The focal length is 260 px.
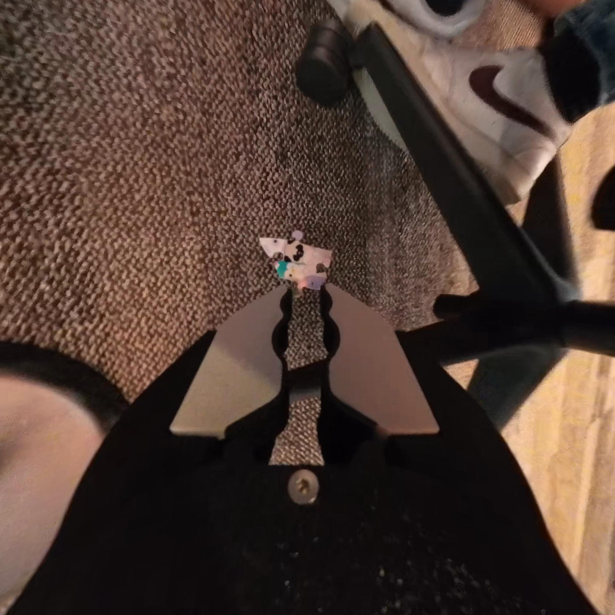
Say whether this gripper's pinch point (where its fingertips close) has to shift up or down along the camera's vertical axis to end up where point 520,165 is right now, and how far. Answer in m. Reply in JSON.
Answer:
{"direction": "up", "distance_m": 0.152}

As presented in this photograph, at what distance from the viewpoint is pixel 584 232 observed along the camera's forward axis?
0.727 metres

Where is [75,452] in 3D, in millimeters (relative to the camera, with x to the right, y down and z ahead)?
(-221, 137, 245)

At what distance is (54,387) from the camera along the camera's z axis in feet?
0.771

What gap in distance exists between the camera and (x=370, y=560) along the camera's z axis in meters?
0.040

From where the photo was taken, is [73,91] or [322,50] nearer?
[73,91]

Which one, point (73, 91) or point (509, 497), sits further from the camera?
point (73, 91)

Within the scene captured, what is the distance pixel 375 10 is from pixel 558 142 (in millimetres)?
250

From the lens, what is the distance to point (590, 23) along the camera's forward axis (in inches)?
10.26

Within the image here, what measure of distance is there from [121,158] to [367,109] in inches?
12.55

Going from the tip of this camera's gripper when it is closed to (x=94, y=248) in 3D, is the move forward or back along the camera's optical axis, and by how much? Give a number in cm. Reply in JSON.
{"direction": "forward", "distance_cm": 10.7}

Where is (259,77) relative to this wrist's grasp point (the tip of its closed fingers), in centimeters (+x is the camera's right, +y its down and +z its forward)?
(-5.4, -25.4, 15.3)

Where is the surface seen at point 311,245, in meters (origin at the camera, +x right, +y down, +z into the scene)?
(0.005, -0.084, 0.352)

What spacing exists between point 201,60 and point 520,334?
0.434 metres

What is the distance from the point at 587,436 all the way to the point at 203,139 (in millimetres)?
1549

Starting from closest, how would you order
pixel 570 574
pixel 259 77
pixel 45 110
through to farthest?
1. pixel 570 574
2. pixel 45 110
3. pixel 259 77

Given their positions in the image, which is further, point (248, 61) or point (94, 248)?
point (248, 61)

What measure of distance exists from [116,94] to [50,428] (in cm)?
31.5

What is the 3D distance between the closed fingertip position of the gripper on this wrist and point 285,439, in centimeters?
30.9

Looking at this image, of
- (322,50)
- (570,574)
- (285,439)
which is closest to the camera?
(570,574)

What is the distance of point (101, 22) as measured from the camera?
0.758 ft

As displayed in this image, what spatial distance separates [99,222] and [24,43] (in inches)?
5.64

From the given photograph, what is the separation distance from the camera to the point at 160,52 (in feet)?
0.830

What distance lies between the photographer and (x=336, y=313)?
104 millimetres

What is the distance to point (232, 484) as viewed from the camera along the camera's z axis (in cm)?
4.9

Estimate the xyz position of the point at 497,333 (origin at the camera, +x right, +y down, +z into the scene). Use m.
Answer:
(0.197, 0.027, 0.268)

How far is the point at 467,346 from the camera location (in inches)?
10.36
